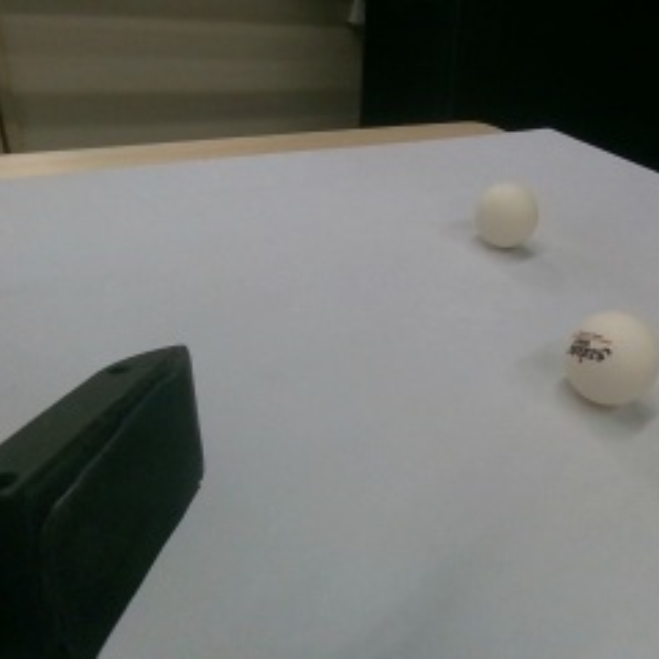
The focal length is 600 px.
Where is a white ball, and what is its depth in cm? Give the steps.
Location: (610, 355)
Endpoints: (613, 311), (613, 405)
Apparent size = 405 - 311 = 94 px
True size ≈ 3.8 cm
Distance from the camera = focal length * true size / apparent size = 600 * 3.8 / 94 = 24.3 cm
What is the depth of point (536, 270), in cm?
36.0
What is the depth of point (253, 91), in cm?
160.4
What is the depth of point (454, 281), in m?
0.33
